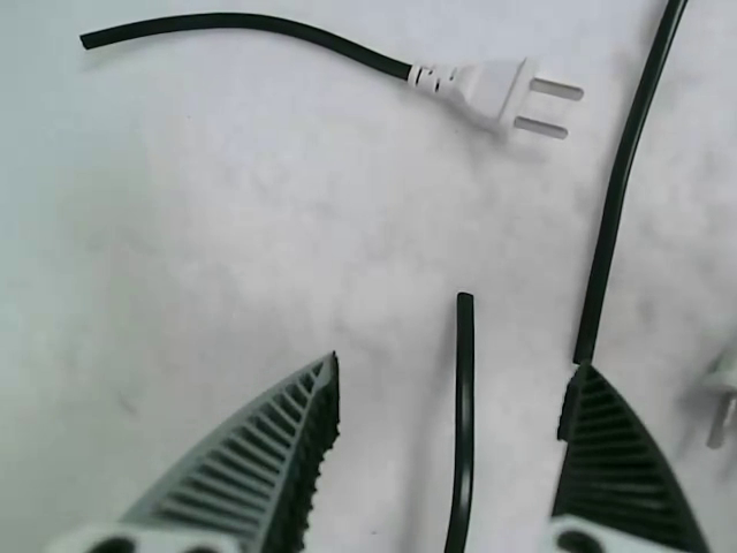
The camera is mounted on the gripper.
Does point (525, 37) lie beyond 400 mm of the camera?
Nope.

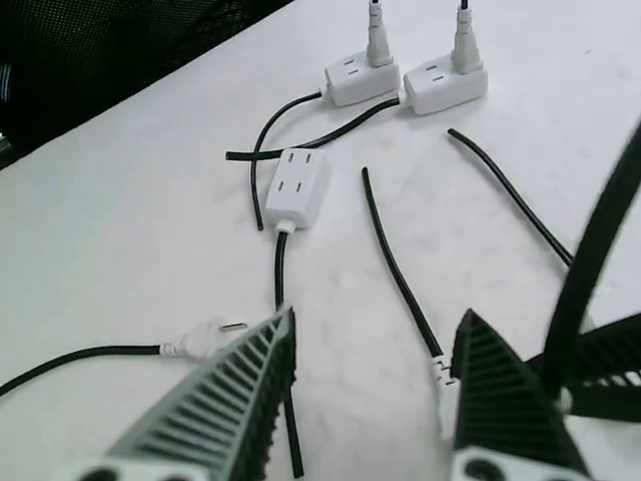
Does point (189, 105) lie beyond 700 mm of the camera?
Nope.

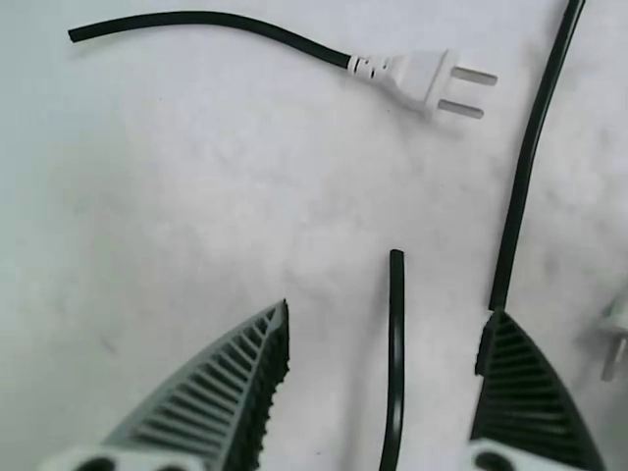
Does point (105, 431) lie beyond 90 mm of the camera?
Yep.

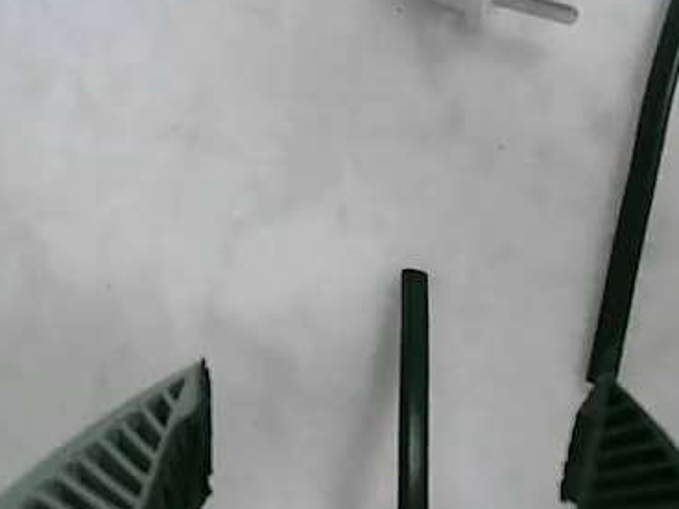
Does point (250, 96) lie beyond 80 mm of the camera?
Yep.

